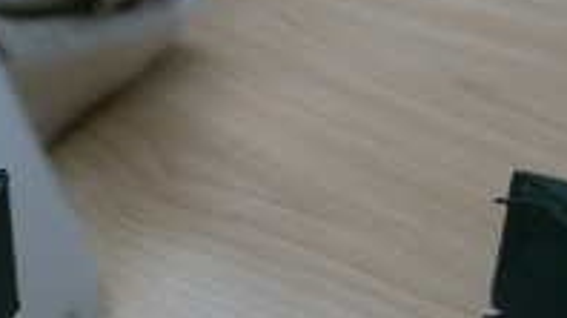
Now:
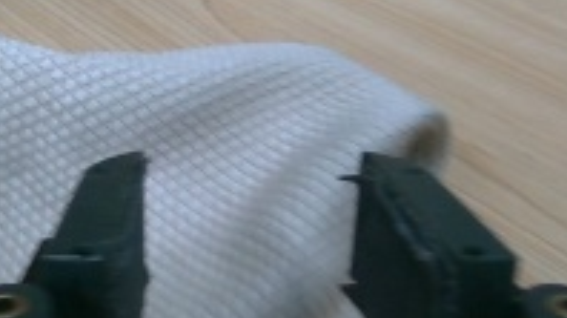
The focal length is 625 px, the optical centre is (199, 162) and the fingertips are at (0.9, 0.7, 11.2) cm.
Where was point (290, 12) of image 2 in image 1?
[348, 19]
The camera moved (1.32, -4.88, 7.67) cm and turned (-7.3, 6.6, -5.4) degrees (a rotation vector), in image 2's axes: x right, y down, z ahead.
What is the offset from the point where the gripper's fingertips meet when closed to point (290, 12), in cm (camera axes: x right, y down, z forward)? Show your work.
In image 1: (348, 19)
Lens distortion: small
With the camera's turn undone = (348, 19) rotated by (7.3, -6.6, 5.4) degrees = (294, -52)
Shift in y = -52 - 12 = -64 px
Pixels from centre = -52 - 162 = -214 px
Depth = (focal length × move down - pixels from centre × move ahead) / shift = (625 × (-4.88) - (-214) × 7.67) / (-64) = (-3050 - (-1641.38)) / (-64) = -1408.62 / (-64) = 22.0 cm
Right of the camera = (x - centre x) × depth / focal length = (290 - 199) × 22.0 / 625 = 3.2 cm
Down from the camera = (y - centre y) × depth / focal length = (12 - 162) × 22.0 / 625 = -5.3 cm
Offset = (right, down, depth) - fingertips = (3.2, -5.3, 22.0) - (0.9, 0.7, 11.2) = (2.3, -6.0, 10.8) cm
Would closing now pinch that exact spot? no
